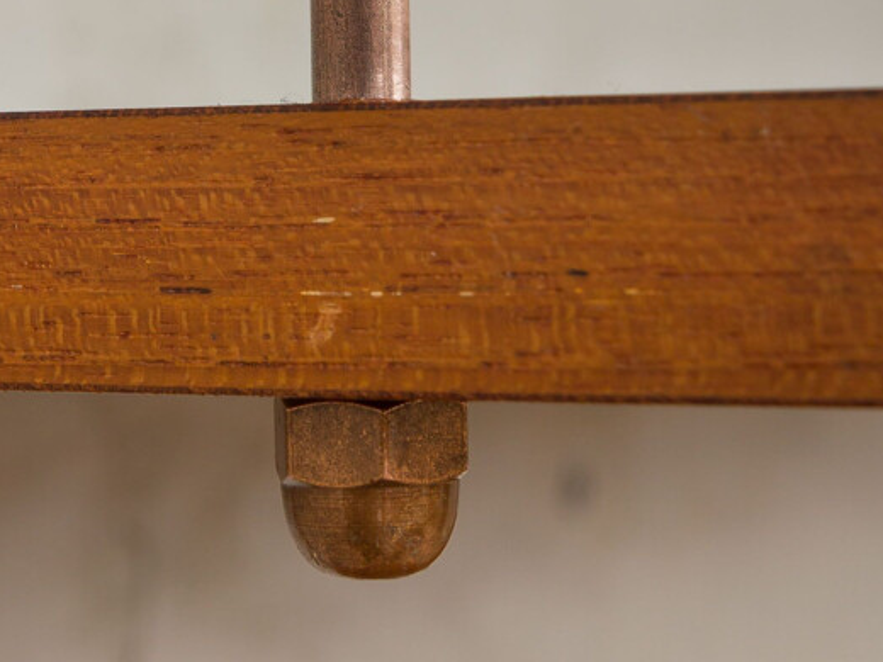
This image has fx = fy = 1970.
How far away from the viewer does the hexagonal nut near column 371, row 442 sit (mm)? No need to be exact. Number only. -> 148
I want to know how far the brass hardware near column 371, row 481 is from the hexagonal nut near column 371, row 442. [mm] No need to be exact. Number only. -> 3
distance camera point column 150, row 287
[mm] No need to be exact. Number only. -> 137
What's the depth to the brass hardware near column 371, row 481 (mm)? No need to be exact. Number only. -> 150
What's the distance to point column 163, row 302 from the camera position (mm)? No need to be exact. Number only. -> 137
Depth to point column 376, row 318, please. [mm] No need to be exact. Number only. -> 135
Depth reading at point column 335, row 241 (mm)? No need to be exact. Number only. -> 135
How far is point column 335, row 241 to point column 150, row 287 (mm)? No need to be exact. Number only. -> 13
